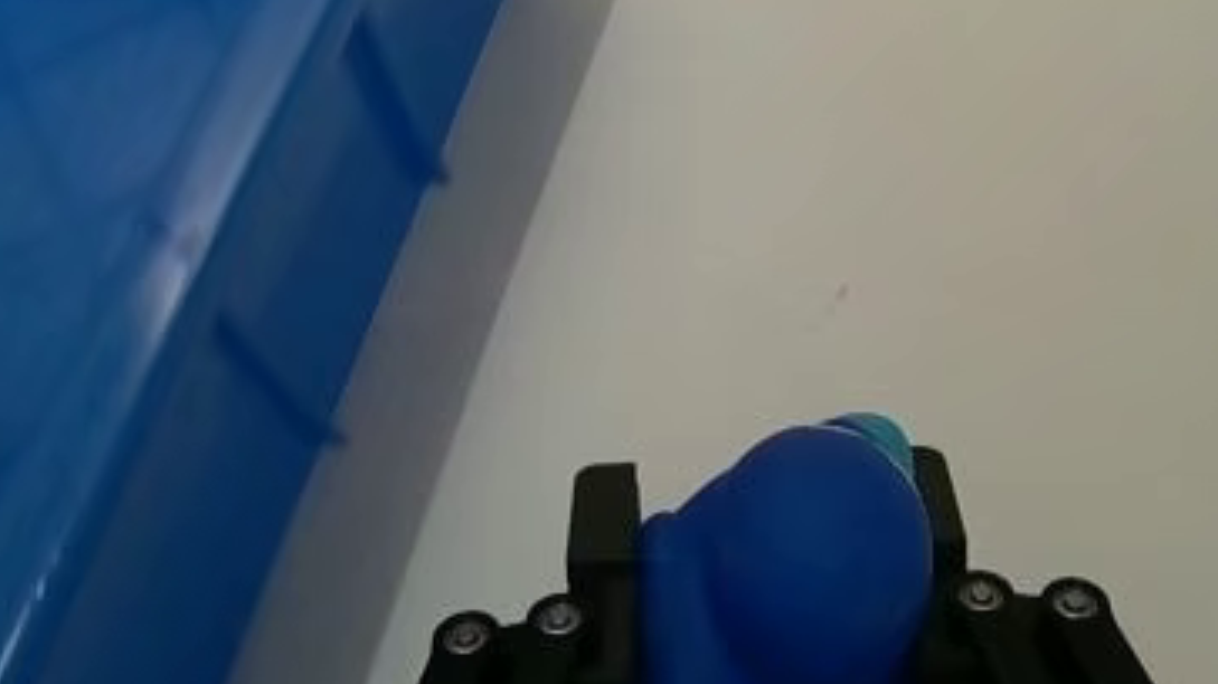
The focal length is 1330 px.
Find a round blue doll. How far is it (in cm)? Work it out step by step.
Location: (776, 608)
Edge pixels: (645, 607), (927, 601)
Span in pixels = √((927 − 645)² + (607 − 601)²) = 282 px
Actual span ≈ 3.2 cm
Distance = focal length × actual span ÷ span in pixels = 1330 × 3.2 ÷ 282 = 15.1 cm
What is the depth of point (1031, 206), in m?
0.227
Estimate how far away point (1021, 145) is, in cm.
23.3
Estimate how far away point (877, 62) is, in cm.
24.1
